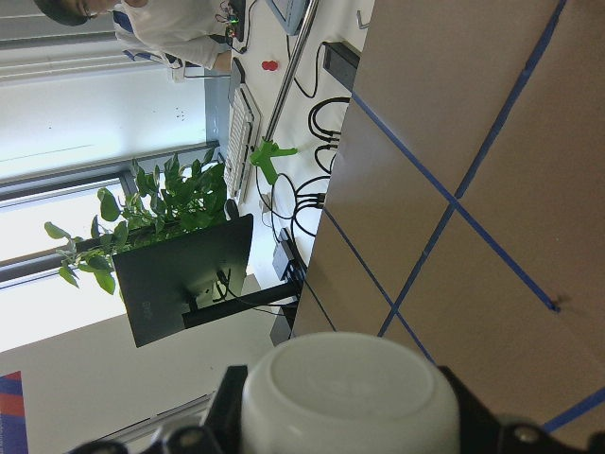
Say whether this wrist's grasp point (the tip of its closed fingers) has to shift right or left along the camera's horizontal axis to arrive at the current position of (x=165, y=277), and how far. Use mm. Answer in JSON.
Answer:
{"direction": "left", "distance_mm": 333}

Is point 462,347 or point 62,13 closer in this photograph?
point 462,347

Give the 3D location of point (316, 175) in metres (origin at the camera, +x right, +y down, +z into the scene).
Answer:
(0.026, -0.113, 0.964)

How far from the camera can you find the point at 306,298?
3.346ft

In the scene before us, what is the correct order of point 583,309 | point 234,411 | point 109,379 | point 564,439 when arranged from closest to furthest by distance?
point 234,411
point 583,309
point 564,439
point 109,379

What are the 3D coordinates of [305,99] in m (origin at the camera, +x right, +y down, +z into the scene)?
(0.003, -0.267, 0.923)

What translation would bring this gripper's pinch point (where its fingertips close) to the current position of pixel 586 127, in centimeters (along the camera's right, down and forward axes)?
(22.3, -14.1, 20.4)

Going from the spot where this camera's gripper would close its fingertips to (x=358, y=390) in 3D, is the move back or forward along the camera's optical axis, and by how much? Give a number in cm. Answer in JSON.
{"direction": "back", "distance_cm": 4.9}

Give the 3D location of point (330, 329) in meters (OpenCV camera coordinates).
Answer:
(0.056, 0.221, 0.947)

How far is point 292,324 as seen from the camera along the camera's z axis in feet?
3.905

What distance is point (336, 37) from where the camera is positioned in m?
0.772

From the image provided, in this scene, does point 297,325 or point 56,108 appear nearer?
point 297,325

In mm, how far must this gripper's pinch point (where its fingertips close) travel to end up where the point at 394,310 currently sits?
563

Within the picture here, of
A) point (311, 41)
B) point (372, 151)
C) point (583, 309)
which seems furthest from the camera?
point (311, 41)

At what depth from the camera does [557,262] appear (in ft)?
1.380

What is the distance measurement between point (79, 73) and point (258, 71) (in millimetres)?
2664

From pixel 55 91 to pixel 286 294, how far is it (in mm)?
2926

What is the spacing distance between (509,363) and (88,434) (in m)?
2.249

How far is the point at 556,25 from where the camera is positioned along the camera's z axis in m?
0.363

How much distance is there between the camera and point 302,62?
90.1 centimetres

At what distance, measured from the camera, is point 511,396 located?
1.708 feet

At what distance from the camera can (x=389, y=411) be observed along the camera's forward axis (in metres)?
0.103

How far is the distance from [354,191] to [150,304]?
0.628 metres

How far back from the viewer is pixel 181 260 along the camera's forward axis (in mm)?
996

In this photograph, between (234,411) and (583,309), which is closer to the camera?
(234,411)

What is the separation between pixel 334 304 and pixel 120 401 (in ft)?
6.053

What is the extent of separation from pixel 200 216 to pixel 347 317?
2.228 m
